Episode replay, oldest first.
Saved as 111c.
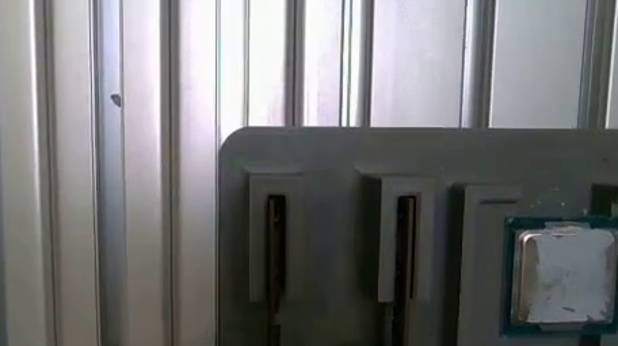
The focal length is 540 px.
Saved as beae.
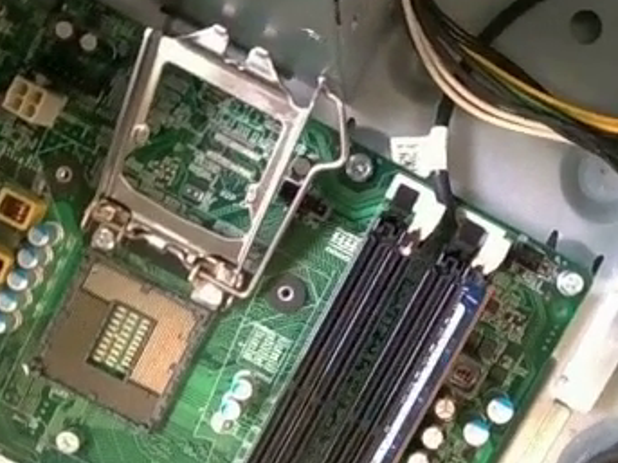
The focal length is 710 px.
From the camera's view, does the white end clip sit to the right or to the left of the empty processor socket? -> right
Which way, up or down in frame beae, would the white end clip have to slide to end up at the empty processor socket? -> down
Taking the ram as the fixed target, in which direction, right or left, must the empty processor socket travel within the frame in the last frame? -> right
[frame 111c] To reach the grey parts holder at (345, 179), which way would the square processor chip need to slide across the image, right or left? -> left
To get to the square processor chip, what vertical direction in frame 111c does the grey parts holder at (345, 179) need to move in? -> down
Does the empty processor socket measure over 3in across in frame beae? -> no
